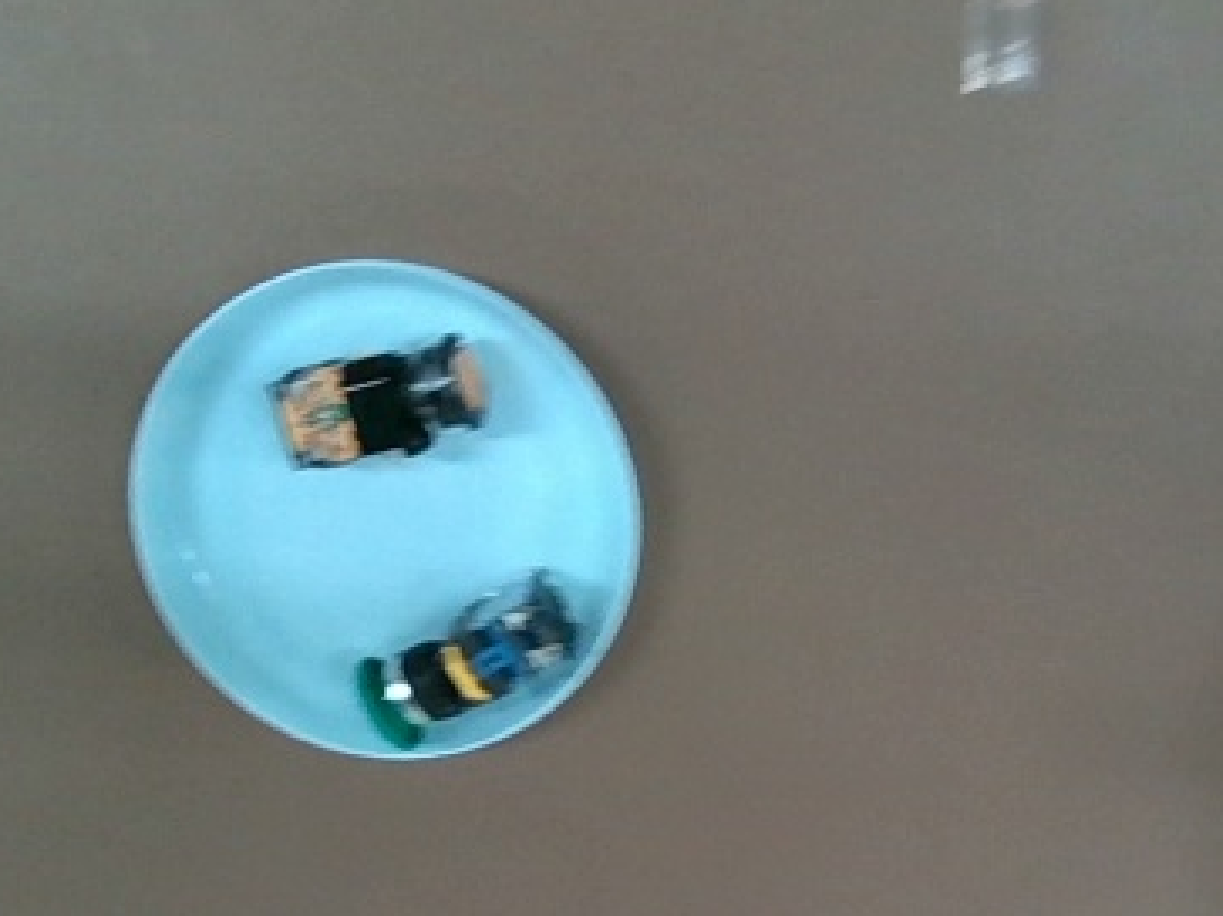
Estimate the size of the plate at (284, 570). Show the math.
Physical size ≈ 18.5 cm
Opposite edges: (129, 508), (638, 508)
Size in pixels = 638 - 129 = 509 px
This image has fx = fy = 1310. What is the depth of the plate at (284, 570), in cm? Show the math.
Distance = focal length * physical size / size in pixels = 1310 * 18.5 / 509 = 47.6 cm
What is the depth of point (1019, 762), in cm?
50.2
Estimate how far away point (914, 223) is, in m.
0.449
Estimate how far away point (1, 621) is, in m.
0.509
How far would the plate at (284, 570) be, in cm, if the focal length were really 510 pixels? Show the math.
Distance = focal length * physical size / size in pixels = 510 * 18.5 / 509 = 18.5 cm
